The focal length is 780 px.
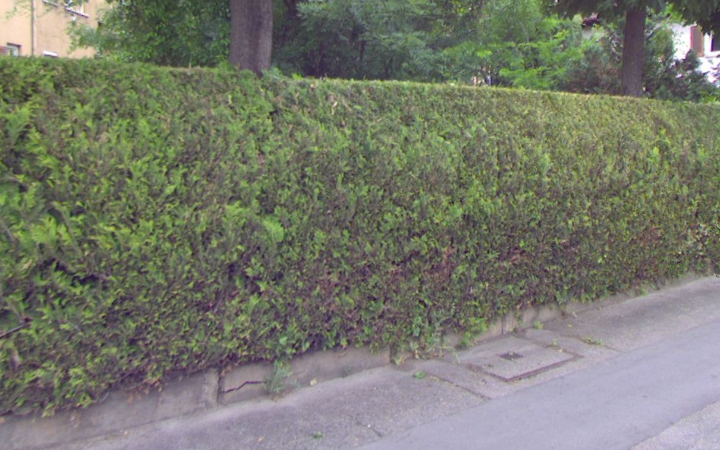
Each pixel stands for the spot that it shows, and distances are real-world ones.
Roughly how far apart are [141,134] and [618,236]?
406 centimetres

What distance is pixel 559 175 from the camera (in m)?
5.46

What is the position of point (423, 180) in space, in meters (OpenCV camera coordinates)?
(0.36, -0.25, 4.52)

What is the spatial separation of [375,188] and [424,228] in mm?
522

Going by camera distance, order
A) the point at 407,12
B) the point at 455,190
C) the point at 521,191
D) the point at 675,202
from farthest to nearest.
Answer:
the point at 407,12, the point at 675,202, the point at 521,191, the point at 455,190

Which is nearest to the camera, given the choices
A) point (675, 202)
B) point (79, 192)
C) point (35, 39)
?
point (79, 192)

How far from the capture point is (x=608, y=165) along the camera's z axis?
585 centimetres

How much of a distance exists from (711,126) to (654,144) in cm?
116

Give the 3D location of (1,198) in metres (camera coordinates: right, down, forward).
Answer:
(-1.39, -0.10, 3.02)

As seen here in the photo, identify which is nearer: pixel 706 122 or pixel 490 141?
pixel 490 141

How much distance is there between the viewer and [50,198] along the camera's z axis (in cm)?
312

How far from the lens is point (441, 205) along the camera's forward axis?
4647 millimetres

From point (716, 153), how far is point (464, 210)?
3.53m

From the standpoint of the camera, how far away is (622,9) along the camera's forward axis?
24.7 ft

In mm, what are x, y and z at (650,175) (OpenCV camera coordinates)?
(2302, -383, 6266)

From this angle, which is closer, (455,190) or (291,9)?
(455,190)

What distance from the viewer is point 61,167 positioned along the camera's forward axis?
10.3 feet

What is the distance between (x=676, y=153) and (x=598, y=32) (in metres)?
5.28

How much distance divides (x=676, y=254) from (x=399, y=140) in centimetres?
369

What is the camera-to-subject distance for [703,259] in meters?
7.43

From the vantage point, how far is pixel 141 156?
3.31 m

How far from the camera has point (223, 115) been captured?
3654mm
